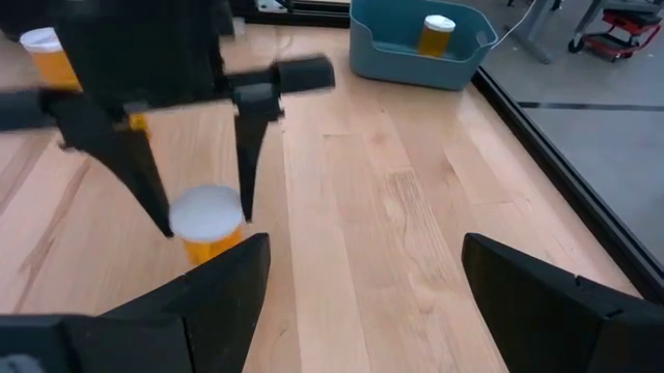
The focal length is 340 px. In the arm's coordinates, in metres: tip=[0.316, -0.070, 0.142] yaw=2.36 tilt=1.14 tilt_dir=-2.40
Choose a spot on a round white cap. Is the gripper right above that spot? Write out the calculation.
Round white cap: pixel (39, 41)
Going straight down, the gripper lands: below the picture
Error right in the picture ≈ -0.304 m
Error up in the picture ≈ 0.280 m
Picture right, in the arm's axes = (cos(yaw), sin(yaw)) = (cos(2.36), sin(2.36)) = (-0.710, 0.704)
Picture up, in the arm's axes = (-sin(yaw), cos(yaw)) = (-0.704, -0.710)
Move = error right * picture right + error up * picture up = -0.304 * (-0.710, 0.704) + 0.280 * (-0.704, -0.710) = (0.019, -0.413) m
New position = tip + move = (0.316, -0.070) + (0.019, -0.413) = (0.335, -0.483) m
Length of the move = sqrt(0.019^2 + (-0.413)^2) = 0.413 m
Lined up (within 0.02 m)? 0.413 >= 0.02, so no
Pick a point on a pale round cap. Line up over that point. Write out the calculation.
Pale round cap: pixel (205, 211)
Going straight down, the gripper lands: below the picture
Error right in the picture ≈ -0.084 m
Error up in the picture ≈ 0.075 m
Picture right, in the arm's axes = (cos(yaw), sin(yaw)) = (cos(2.36), sin(2.36)) = (-0.710, 0.704)
Picture up, in the arm's axes = (-sin(yaw), cos(yaw)) = (-0.704, -0.710)
Move = error right * picture right + error up * picture up = -0.084 * (-0.710, 0.704) + 0.075 * (-0.704, -0.710) = (0.007, -0.112) m
New position = tip + move = (0.316, -0.070) + (0.007, -0.112) = (0.323, -0.182) m
Length of the move = sqrt(0.007^2 + (-0.112)^2) = 0.112 m
Already lined up (within 0.02 m)? 0.112 >= 0.02, so no
